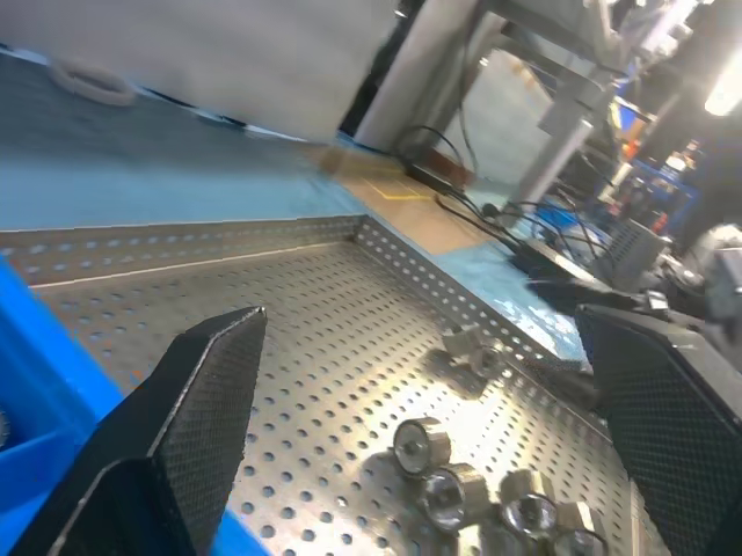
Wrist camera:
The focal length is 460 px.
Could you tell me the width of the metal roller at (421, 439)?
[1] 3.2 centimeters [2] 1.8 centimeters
[1] 3.2 centimeters
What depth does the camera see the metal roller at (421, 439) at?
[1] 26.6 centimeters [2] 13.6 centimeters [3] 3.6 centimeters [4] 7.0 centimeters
[1] 26.6 centimeters
